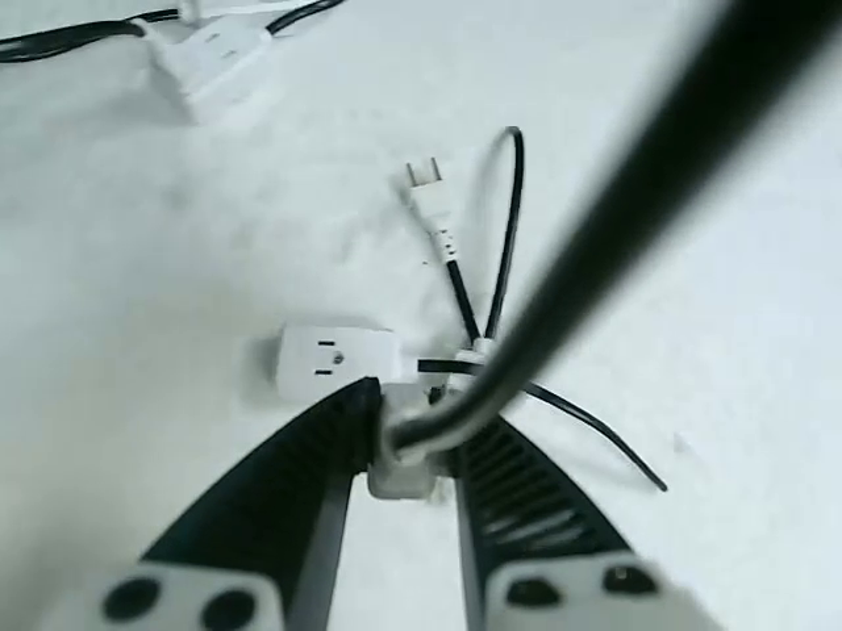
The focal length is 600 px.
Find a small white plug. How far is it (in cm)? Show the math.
Pixel: (205, 72)
Opposite edges: (153, 71), (261, 68)
Apparent size = √((261 − 153)² + (71 − 68)²) = 108 px
Physical size ≈ 5.4 cm
Depth = focal length × physical size / apparent size = 600 × 5.4 / 108 = 30.0 cm
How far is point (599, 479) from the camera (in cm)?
25.7
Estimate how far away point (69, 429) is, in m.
0.235
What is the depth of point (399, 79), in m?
0.317
